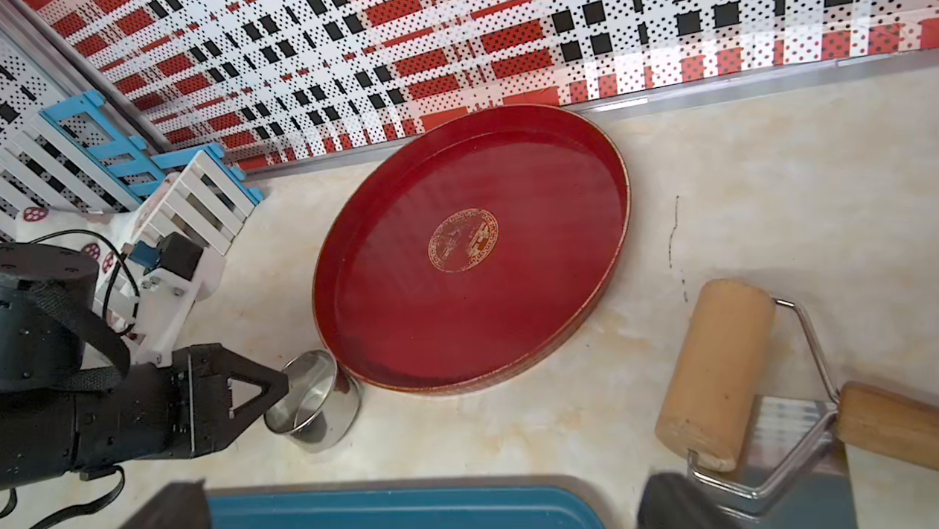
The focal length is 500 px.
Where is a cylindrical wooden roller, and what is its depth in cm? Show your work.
Pixel: (703, 423)
Opposite edges: (694, 451), (748, 284)
Size in pixels = √((748 − 694)² + (451 − 284)²) = 176 px
Physical size ≈ 9.6 cm
Distance = focal length × physical size ÷ size in pixels = 500 × 9.6 ÷ 176 = 27.3 cm
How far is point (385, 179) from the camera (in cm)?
56.6
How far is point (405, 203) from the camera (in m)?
0.55
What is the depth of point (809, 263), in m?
0.32
